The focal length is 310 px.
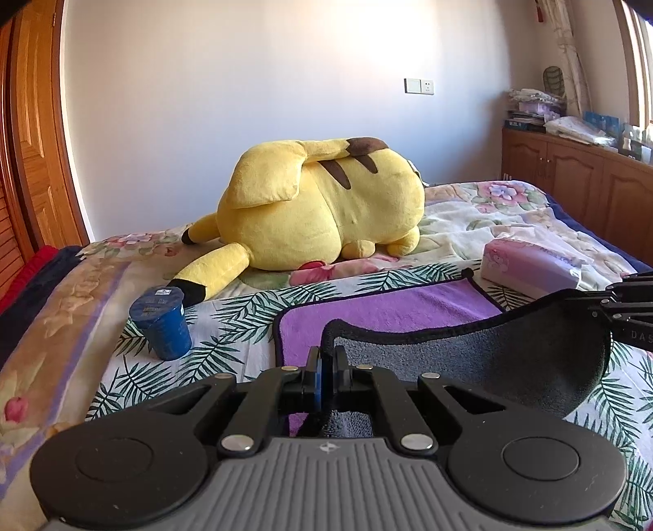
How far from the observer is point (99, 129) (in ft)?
3.529

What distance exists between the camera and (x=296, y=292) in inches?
16.48

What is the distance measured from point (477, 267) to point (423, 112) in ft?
4.247

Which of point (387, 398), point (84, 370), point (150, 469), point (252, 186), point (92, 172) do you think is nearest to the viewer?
point (150, 469)

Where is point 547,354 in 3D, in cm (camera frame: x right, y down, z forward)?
(17.5, 5.8, 19.4)

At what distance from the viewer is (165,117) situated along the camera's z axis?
115.6 centimetres

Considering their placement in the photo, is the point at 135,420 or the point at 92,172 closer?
the point at 135,420

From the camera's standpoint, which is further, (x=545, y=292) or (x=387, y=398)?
(x=545, y=292)

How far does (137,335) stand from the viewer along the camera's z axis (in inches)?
13.38

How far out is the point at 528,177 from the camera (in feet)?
4.462

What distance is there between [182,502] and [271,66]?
60.96 inches

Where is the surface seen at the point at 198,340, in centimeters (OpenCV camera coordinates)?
(-15.9, 7.0, 34.0)

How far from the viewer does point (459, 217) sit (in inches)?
27.55

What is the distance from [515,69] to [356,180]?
173.8 centimetres

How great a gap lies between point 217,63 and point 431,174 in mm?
1264

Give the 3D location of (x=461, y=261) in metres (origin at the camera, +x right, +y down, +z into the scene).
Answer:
(0.217, -0.036, 0.468)

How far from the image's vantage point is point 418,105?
1347 mm

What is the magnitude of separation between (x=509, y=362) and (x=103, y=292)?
1.971 ft

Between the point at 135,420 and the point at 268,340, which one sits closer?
the point at 135,420

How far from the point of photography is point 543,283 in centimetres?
34.4

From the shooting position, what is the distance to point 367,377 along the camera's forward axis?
101 millimetres

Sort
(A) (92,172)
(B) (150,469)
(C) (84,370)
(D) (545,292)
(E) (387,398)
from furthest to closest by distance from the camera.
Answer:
(A) (92,172)
(D) (545,292)
(C) (84,370)
(E) (387,398)
(B) (150,469)

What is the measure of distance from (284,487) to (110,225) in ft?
5.971
